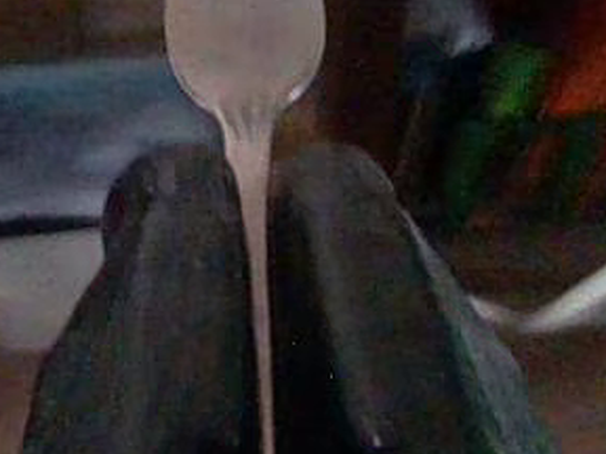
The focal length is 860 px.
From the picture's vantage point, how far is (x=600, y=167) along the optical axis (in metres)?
1.146

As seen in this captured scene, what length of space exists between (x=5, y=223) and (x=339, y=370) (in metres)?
0.888

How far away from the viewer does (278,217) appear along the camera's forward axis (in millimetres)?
88

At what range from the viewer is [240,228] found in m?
0.081

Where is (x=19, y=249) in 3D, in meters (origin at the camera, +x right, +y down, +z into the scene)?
(-0.317, 0.027, 0.925)

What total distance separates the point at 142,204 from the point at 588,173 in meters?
1.134

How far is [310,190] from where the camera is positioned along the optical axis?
85 millimetres

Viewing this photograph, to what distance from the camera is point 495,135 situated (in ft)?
3.548

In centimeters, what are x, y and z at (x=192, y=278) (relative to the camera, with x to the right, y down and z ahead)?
(-0.9, 0.4, 7.1)

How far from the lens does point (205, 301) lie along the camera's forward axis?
0.226 ft

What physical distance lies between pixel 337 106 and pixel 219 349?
595 millimetres

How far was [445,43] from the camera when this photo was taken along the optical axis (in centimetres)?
90.0

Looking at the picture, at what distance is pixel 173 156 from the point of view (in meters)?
0.089

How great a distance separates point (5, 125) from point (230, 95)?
0.943 meters

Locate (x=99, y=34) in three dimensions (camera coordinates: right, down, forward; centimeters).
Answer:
(-26.6, -25.2, 107.6)

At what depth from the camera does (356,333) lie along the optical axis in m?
0.069

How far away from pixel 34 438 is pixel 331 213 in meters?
0.033
